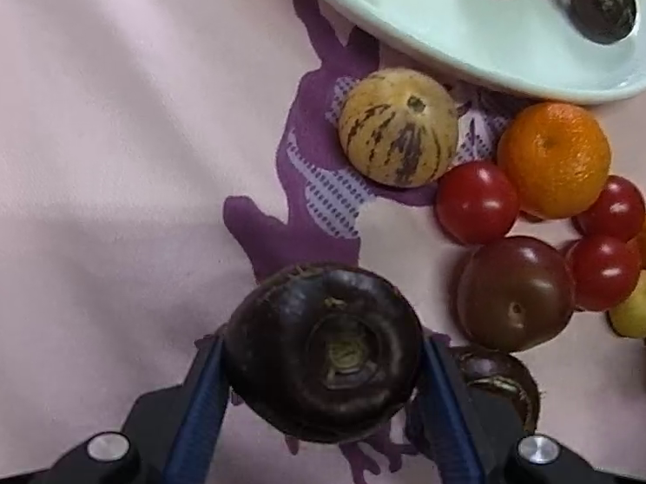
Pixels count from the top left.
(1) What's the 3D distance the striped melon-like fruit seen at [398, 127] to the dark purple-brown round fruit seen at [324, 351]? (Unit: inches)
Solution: Approximately 3.3 inches
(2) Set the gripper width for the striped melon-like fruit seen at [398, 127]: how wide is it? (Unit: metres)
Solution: Approximately 0.041 metres
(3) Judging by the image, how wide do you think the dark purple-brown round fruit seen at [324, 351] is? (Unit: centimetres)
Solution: Approximately 4.1 centimetres
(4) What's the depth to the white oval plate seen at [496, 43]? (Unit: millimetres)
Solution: Approximately 227 millimetres
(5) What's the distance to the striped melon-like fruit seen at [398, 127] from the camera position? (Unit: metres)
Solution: Approximately 0.167 metres
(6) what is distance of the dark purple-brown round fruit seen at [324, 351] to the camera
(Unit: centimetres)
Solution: Approximately 10.8 centimetres
